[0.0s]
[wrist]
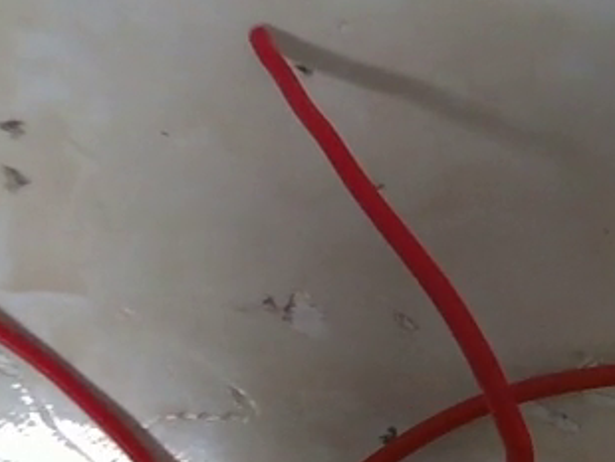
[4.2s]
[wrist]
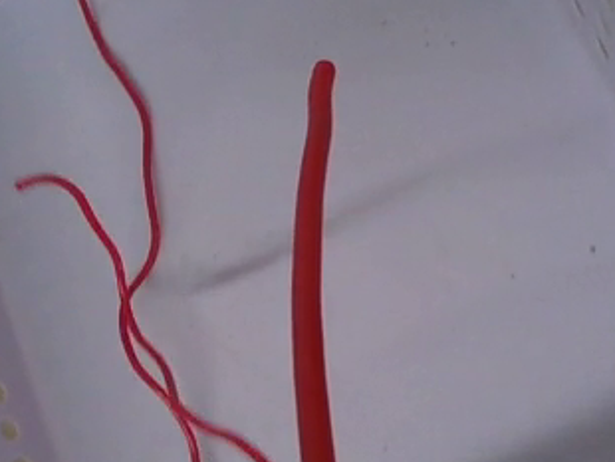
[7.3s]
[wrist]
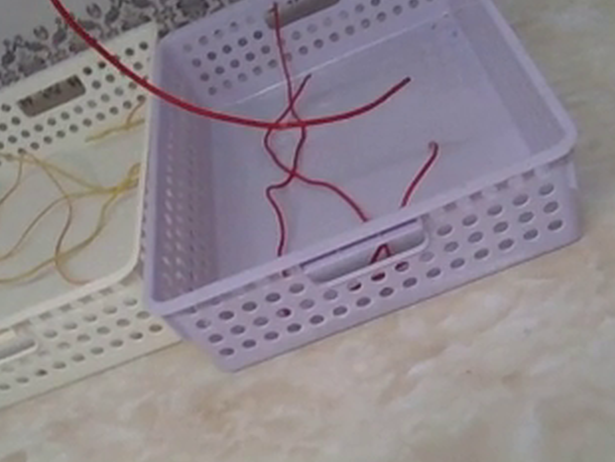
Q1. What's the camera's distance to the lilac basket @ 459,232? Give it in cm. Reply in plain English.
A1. Roughly 42.6 cm.

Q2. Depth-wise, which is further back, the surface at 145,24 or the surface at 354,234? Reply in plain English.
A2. Farther: the surface at 145,24

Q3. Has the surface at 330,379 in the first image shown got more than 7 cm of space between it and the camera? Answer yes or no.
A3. yes

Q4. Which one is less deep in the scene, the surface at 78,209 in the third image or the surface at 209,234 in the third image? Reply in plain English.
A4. the surface at 209,234 in the third image

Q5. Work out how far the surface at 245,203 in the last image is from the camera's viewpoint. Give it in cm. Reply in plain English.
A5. Somewhere near 60.7 cm.

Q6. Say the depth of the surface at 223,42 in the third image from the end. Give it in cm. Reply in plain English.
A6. It's roughly 12.5 cm from the lens.

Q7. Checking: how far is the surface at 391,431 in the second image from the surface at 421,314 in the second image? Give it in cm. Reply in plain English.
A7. About 3.9 cm apart.

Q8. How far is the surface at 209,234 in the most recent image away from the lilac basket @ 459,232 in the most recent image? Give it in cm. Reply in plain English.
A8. 21.7 cm

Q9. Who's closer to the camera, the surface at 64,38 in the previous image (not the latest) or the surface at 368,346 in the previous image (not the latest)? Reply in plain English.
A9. The surface at 368,346 in the previous image (not the latest) is in front.

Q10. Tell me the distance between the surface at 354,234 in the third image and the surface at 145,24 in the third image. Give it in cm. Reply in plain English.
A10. Approximately 39.8 cm.

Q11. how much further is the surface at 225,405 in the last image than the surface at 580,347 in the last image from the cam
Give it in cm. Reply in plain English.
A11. 7.2 cm farther.

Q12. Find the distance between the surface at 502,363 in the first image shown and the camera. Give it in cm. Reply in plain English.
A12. Maybe 11.8 cm.

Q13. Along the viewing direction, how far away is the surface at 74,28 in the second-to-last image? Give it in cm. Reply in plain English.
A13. 32.1 cm from the camera.

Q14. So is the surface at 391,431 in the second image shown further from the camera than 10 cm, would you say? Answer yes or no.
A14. yes

